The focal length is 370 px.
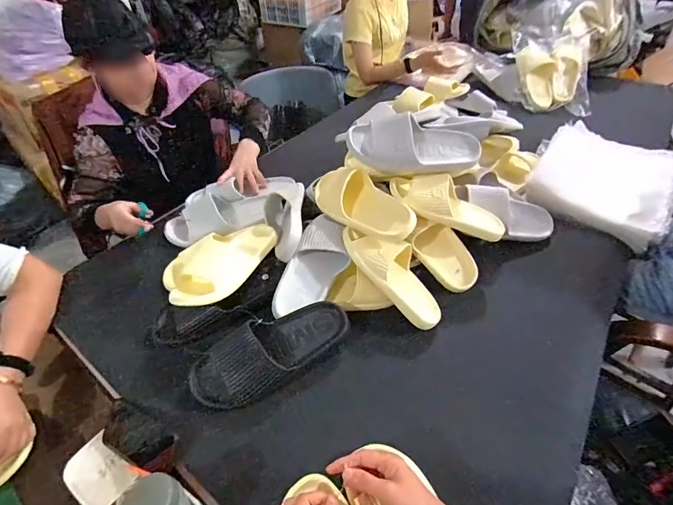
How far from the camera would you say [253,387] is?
0.607 m

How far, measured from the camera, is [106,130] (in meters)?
0.974

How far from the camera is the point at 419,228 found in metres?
0.736

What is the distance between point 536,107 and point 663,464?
1.087 meters

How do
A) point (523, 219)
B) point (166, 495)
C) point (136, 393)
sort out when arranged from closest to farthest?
point (166, 495), point (136, 393), point (523, 219)

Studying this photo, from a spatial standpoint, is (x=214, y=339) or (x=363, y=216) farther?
(x=363, y=216)

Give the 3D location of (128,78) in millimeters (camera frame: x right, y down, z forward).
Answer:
(-518, -433, 915)

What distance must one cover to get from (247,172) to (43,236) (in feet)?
5.222

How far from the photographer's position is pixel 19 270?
0.725 m

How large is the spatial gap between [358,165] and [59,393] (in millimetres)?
756

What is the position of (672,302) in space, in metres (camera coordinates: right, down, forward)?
(0.881, 0.131, 0.964)

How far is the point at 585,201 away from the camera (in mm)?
1041

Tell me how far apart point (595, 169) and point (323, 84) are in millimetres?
1123

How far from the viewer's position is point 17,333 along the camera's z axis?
0.685 m

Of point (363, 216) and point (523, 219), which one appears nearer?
point (363, 216)

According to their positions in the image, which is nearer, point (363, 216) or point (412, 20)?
point (363, 216)

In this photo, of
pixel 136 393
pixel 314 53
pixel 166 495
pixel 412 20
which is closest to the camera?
pixel 166 495

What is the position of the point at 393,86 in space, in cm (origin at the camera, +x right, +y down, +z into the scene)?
(24.0, -69.6, 153.6)

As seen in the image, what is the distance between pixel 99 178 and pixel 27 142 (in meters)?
1.243

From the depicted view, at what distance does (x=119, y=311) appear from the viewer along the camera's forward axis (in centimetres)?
73.0

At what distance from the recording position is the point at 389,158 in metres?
0.715

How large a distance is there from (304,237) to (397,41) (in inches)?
47.83

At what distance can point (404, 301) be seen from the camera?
682mm
